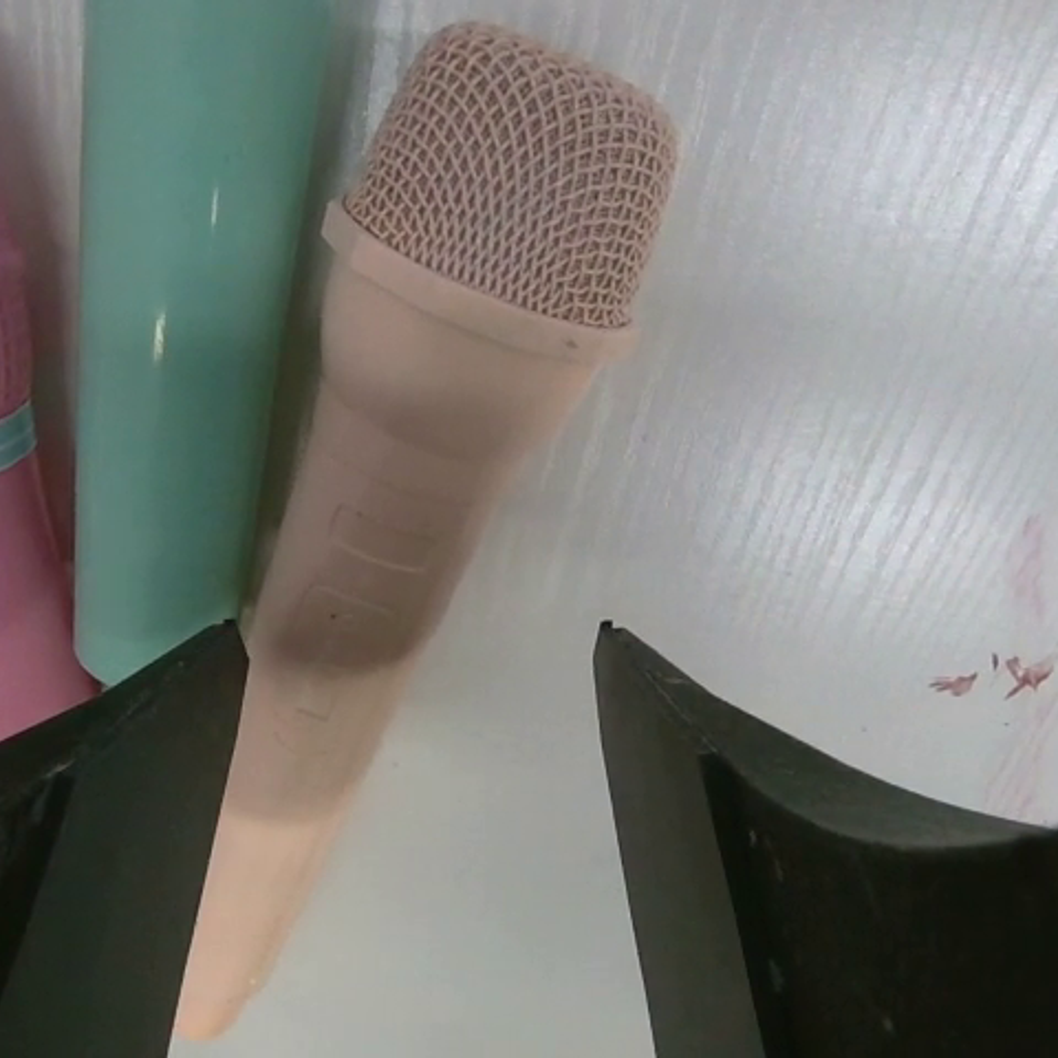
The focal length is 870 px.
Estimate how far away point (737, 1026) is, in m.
0.08
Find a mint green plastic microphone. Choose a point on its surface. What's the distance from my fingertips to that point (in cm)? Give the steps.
Where the fingertips would meet: at (418, 648), depth ≈ 14.9 cm
Mint green plastic microphone: at (201, 89), depth ≈ 11.6 cm
Forward = object depth - fingertip depth = 11.6 - 14.9 = -3.3 cm
Right of the fingertips ≈ -2.8 cm
Down from the fingertips ≈ -8.0 cm
Total distance = sqrt(forward^2 + right^2 + down^2) = sqrt((-3.3)^2 + (-2.8)^2 + (-8.0)^2) = 9.1 cm
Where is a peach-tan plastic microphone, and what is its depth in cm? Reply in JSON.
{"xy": [490, 236], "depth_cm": 10.9}
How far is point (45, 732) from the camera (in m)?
0.10
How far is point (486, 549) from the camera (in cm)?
18.2
